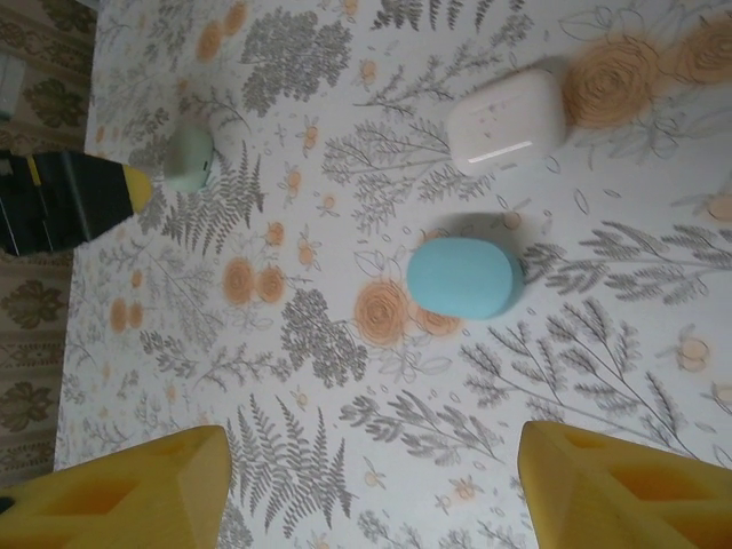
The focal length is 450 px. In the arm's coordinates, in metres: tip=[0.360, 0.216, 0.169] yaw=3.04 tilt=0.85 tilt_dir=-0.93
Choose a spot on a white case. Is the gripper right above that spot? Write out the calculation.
White case: pixel (507, 119)
Going straight down, the gripper lands at: (566, 382)
Offset right in the picture ≈ -0.010 m
Offset up in the picture ≈ 0.128 m
Picture right, in the arm's axes = (cos(yaw), sin(yaw)) = (cos(3.04), sin(3.04)) = (-0.995, 0.101)
Picture up, in the arm's axes = (-sin(yaw), cos(yaw)) = (-0.101, -0.995)
Move = offset right × picture right + offset up × picture up = -0.010 × (-0.995, 0.101) + 0.128 × (-0.101, -0.995) = (-0.003, -0.128) m
New position = tip + move = (0.360, 0.216) + (-0.003, -0.128) = (0.357, 0.088) m
Distance to move = √((-0.003)² + (-0.128)²) = 0.128 m
Lined up (within 0.02 m)? 0.128 ≥ 0.02, so no
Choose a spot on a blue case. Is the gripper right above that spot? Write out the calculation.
Blue case: pixel (463, 278)
Going straight down, the gripper lands at: (566, 382)
Offset right in the picture ≈ -0.037 m
Offset up in the picture ≈ 0.051 m
Picture right, in the arm's axes = (cos(yaw), sin(yaw)) = (cos(3.04), sin(3.04)) = (-0.995, 0.101)
Picture up, in the arm's axes = (-sin(yaw), cos(yaw)) = (-0.101, -0.995)
Move = offset right × picture right + offset up × picture up = -0.037 × (-0.995, 0.101) + 0.051 × (-0.101, -0.995) = (0.032, -0.054) m
New position = tip + move = (0.360, 0.216) + (0.032, -0.054) = (0.392, 0.162) m
Distance to move = √(0.032² + (-0.054)²) = 0.063 m
Lined up (within 0.02 m)? 0.063 ≥ 0.02, so no
